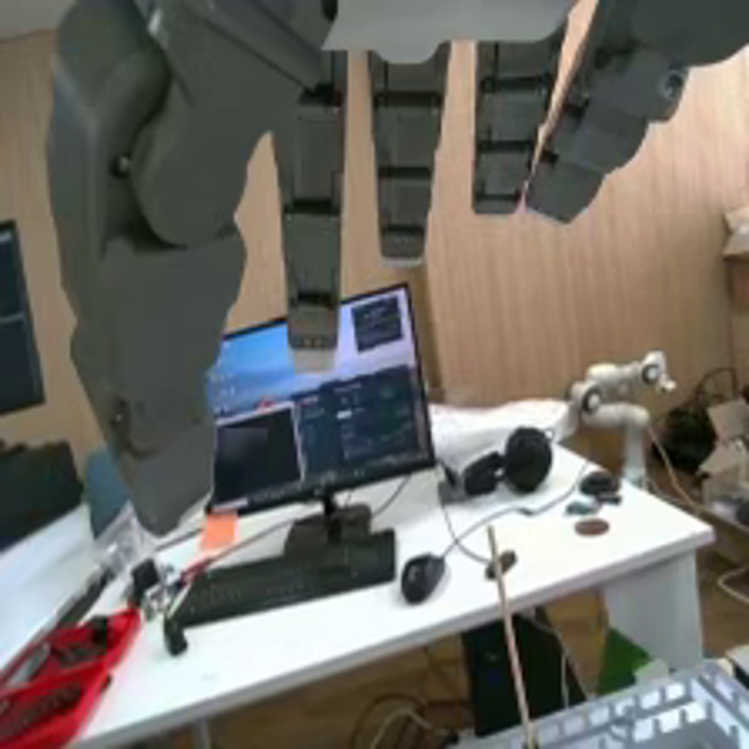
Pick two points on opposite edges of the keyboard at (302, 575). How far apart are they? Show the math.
True size ≈ 43.1 cm
Opposite edges: (181, 602), (394, 556)
Size in pixels = √((394 − 181)² + (602 − 556)²) = 218 px
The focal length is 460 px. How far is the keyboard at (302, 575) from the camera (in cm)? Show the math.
Depth = focal length × true size / size in pixels = 460 × 43.1 / 218 = 90.9 cm
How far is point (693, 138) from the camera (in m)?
2.800
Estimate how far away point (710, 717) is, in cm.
38.8
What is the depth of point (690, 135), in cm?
279.8
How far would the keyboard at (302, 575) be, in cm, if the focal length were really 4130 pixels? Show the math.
Depth = focal length × true size / size in pixels = 4130 × 43.1 / 218 = 816.5 cm
